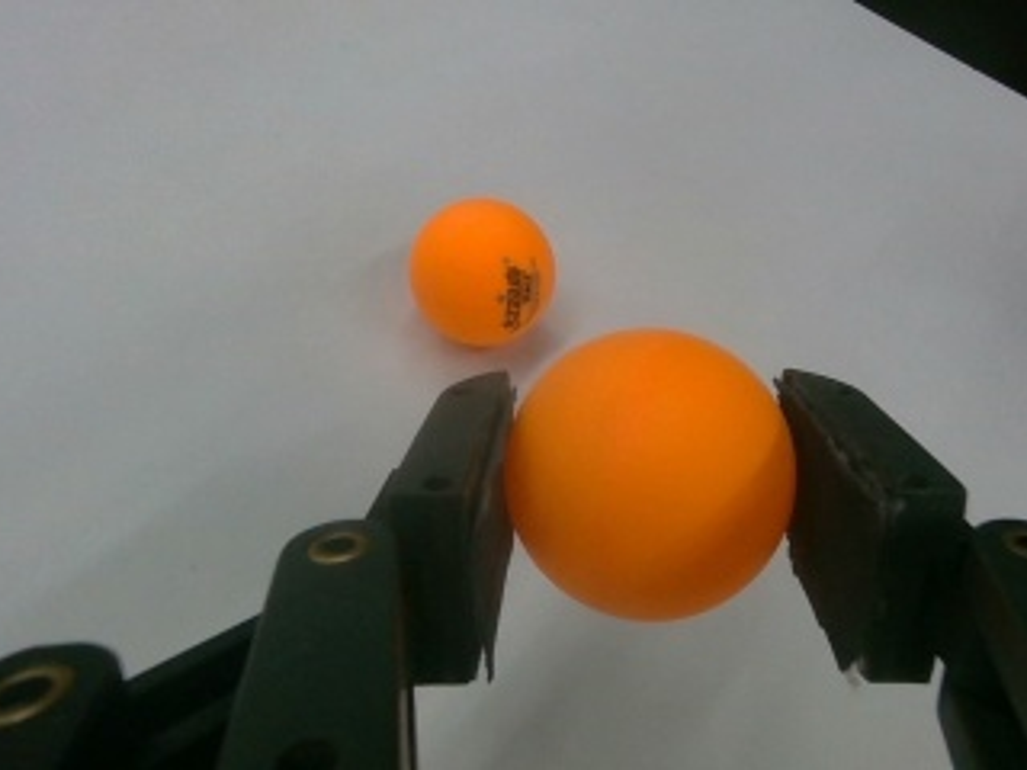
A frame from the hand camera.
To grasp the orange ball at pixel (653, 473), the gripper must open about 1.3 inches.
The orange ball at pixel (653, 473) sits 2.8 inches from the camera.
